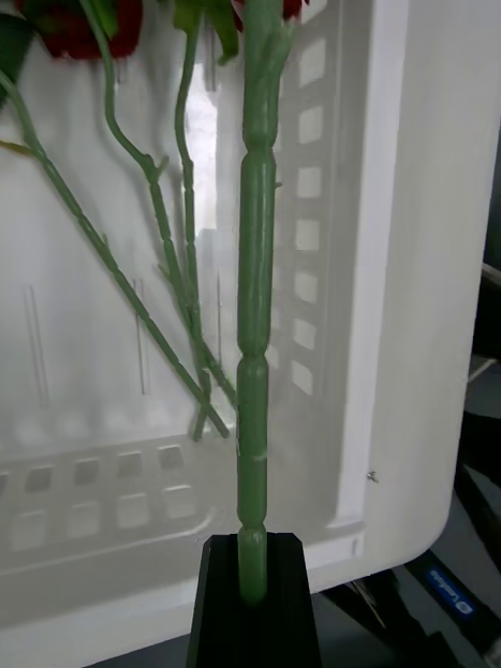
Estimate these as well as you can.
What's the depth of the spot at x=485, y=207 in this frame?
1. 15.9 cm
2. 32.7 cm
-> 2. 32.7 cm
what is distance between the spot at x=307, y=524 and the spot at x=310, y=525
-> 0.2 cm.
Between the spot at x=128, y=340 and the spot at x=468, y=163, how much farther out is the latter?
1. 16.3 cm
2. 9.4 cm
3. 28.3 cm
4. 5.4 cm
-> 4. 5.4 cm
